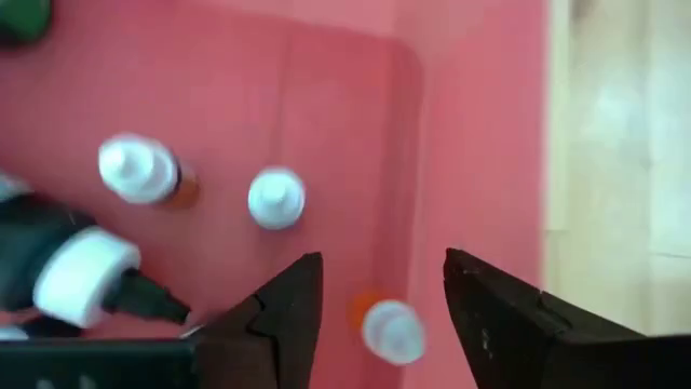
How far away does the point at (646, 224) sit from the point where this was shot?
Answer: 17.3 cm
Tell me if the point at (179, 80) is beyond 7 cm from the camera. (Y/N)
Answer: Y
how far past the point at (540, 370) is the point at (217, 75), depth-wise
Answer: 8.9 cm
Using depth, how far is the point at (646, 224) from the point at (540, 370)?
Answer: 16.1 cm
